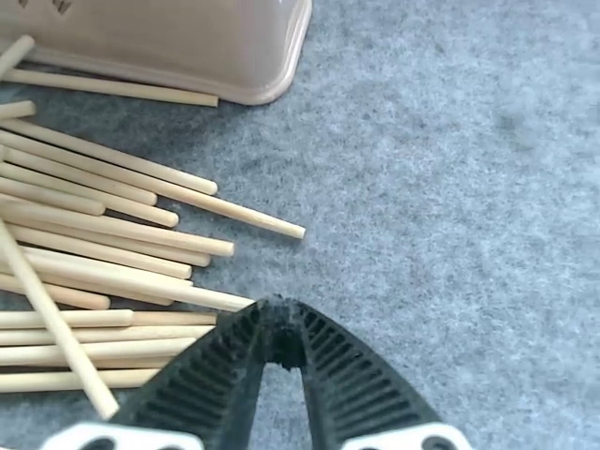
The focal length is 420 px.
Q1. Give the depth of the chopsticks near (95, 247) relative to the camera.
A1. about 15.5 centimetres

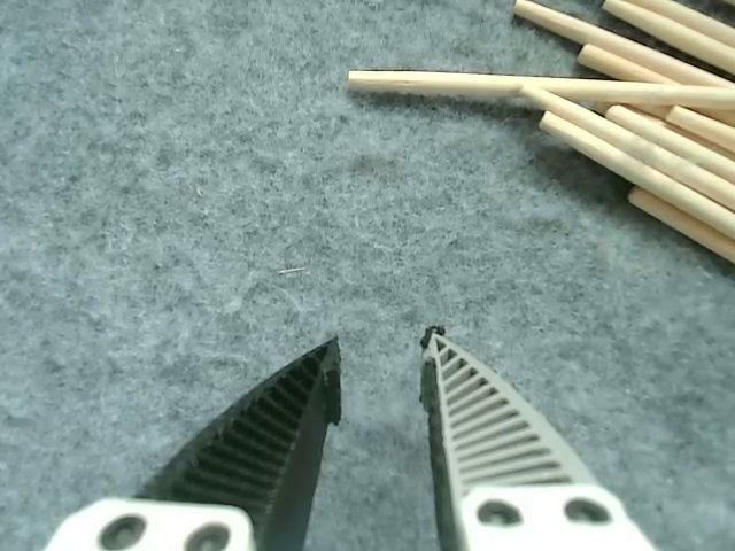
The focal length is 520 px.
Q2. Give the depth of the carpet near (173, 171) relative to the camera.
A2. about 15.3 centimetres

